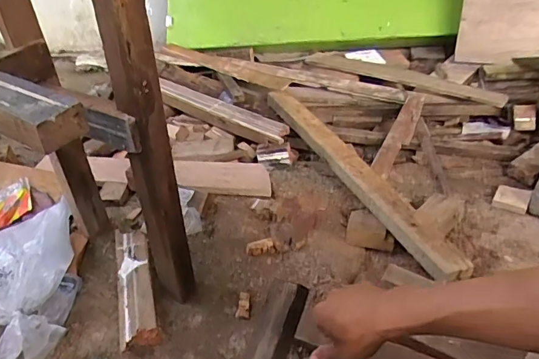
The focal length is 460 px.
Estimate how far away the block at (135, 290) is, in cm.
82.1
